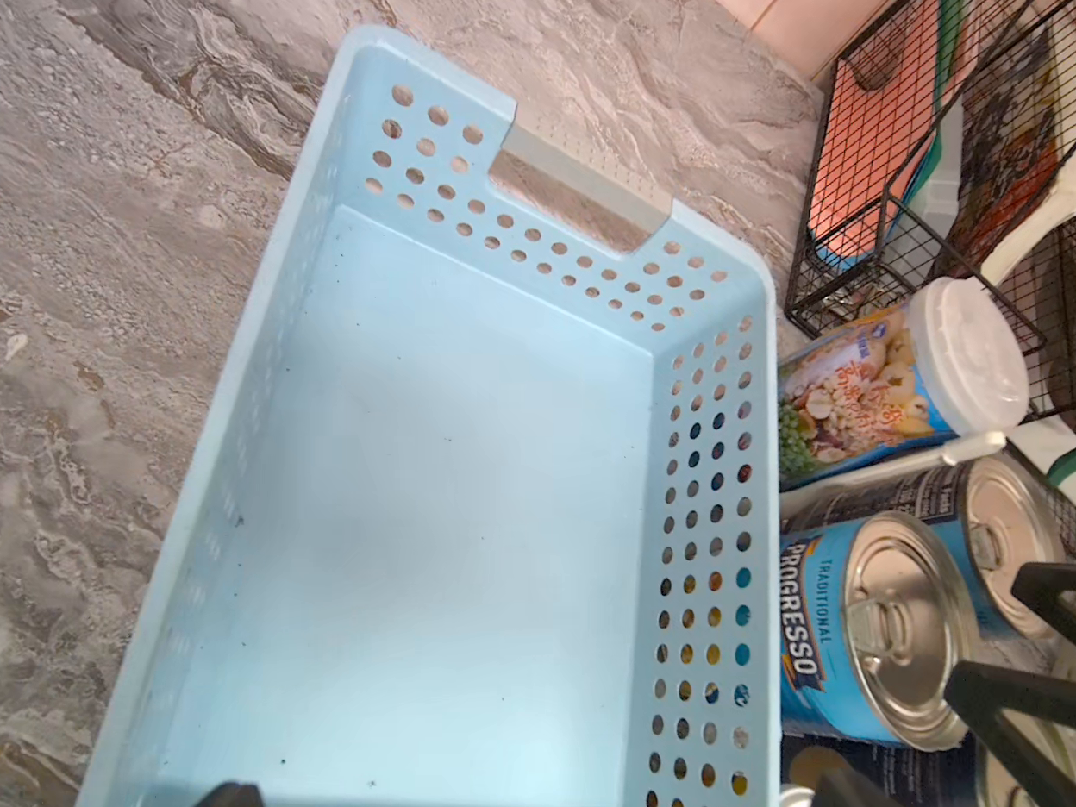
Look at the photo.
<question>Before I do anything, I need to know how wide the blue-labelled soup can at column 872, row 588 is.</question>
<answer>0.081 m</answer>
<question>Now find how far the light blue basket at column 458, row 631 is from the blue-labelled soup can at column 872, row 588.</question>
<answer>0.166 m</answer>
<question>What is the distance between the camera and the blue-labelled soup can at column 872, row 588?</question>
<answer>0.221 m</answer>
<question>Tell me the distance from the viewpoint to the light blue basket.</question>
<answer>0.249 m</answer>
